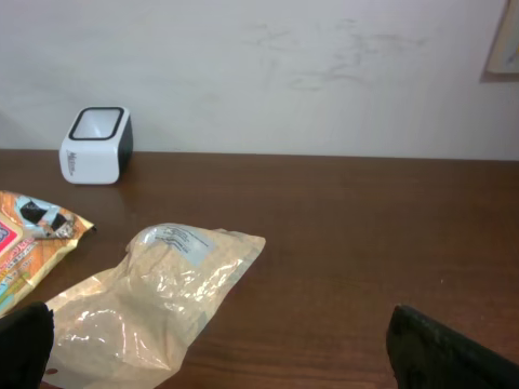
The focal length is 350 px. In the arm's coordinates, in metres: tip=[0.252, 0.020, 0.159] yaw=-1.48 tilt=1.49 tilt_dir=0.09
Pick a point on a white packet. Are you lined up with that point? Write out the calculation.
White packet: at (131, 317)
Going straight down, the gripper lands: below the image
Gap right in the image ≈ -0.076 m
Gap up in the image ≈ 0.133 m
Image right, in the arm's axes = (cos(yaw), sin(yaw)) = (cos(-1.48), sin(-1.48)) = (0.091, -0.996)
Image up, in the arm's axes = (-sin(yaw), cos(yaw)) = (0.996, 0.091)
Move = gap right × image right + gap up × image up = -0.076 × (0.091, -0.996) + 0.133 × (0.996, 0.091) = (0.126, 0.088) m
New position = tip + move = (0.252, 0.020) + (0.126, 0.088) = (0.378, 0.108) m
Distance to move = √(0.126² + 0.088²) = 0.154 m
Lined up (within 0.02 m)? 0.154 ≥ 0.02, so no
